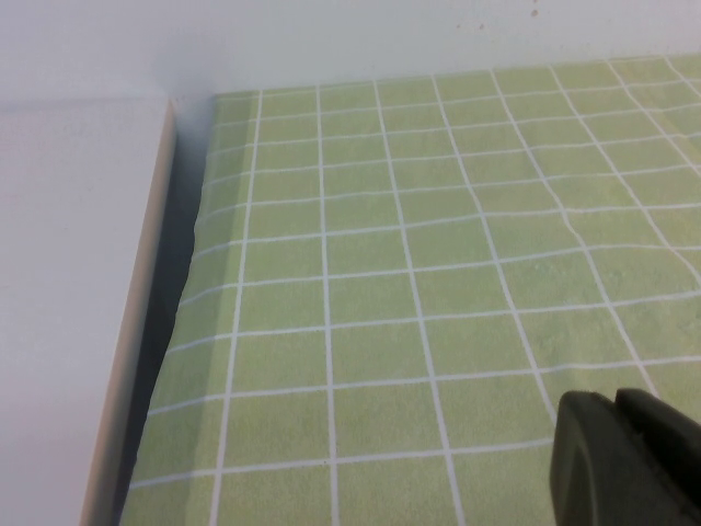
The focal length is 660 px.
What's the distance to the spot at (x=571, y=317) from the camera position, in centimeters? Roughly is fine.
Its depth is about 34 cm.
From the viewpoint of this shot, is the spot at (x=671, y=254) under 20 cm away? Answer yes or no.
no
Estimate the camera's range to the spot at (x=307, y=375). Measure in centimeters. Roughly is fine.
Somewhere near 32 cm.
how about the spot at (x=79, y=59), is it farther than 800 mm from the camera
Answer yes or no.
no
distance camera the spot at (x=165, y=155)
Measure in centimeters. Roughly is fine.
51 cm from the camera.
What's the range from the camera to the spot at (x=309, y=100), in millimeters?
I'd say 550 mm.
